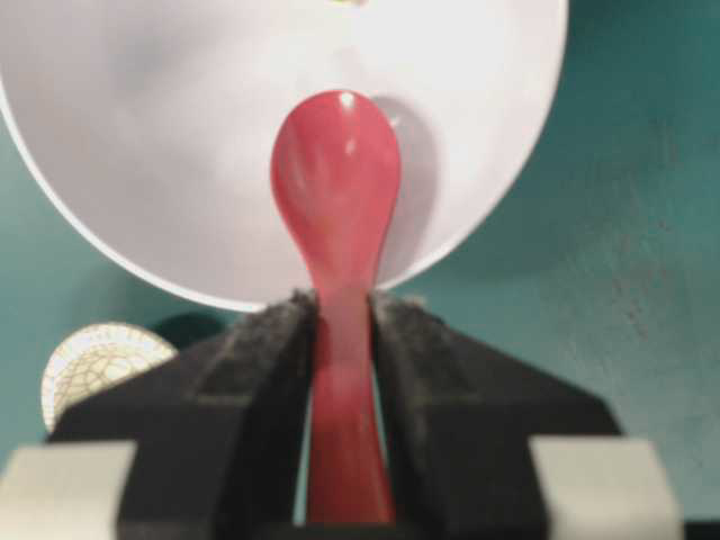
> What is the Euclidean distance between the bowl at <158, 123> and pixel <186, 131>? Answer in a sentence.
In the real scene, the bowl at <158, 123> and pixel <186, 131> are separated by 0.4 in, point to point.
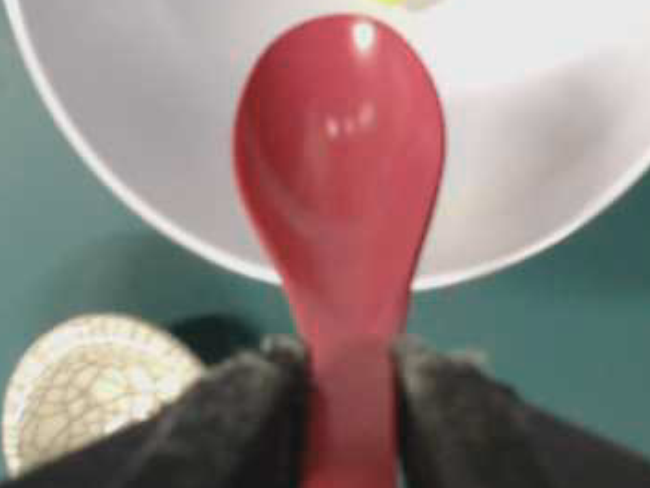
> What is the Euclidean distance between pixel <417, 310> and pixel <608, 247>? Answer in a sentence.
In the real scene, pixel <417, 310> and pixel <608, 247> are separated by 2.1 in, point to point.
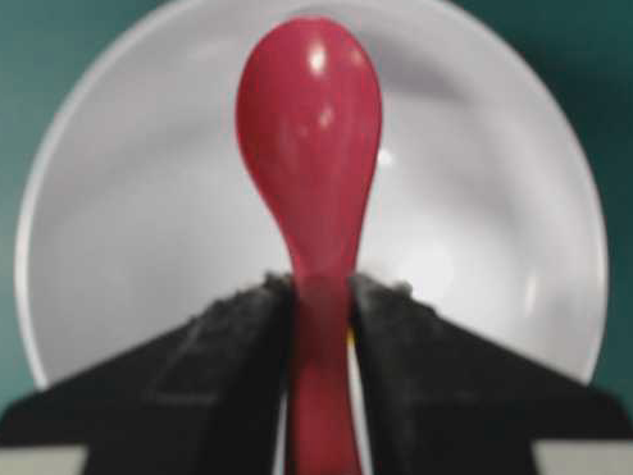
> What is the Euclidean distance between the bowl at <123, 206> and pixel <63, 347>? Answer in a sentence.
In the real scene, the bowl at <123, 206> and pixel <63, 347> are separated by 2.0 in, point to point.
